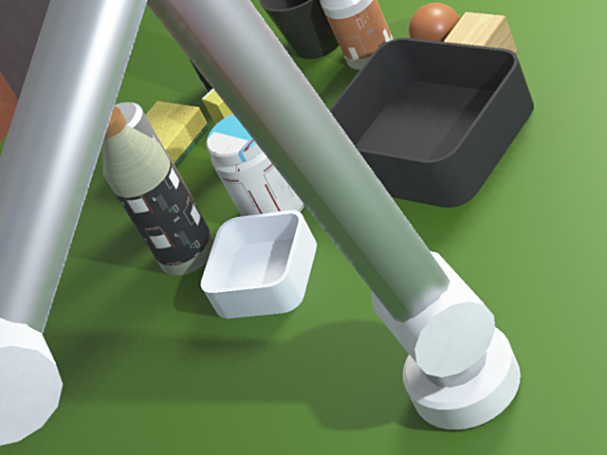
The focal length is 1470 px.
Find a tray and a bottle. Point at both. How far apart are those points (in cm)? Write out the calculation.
Tray: at (259, 264), depth ≈ 143.8 cm
Bottle: at (155, 198), depth ≈ 140.8 cm
Offset in the image plane ≈ 11.8 cm
Depth offset = 143.8 − 140.8 = 3.0 cm
Straight-line distance = √(offset in the image plane² + depth offset²) = √(11.8² + 3.0²) = 12.2 cm
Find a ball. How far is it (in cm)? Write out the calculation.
Location: (432, 22)
Edge pixels: (410, 19), (457, 24)
Span in pixels = √((457 − 410)² + (24 − 19)²) = 47 px
Physical span ≈ 4.9 cm
Depth = focal length × physical span / span in pixels = 1470 × 4.9 / 47 = 153.3 cm
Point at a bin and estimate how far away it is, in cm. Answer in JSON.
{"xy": [433, 116], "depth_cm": 150.1}
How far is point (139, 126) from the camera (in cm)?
146.2
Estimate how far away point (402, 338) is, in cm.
115.2
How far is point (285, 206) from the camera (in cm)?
145.2
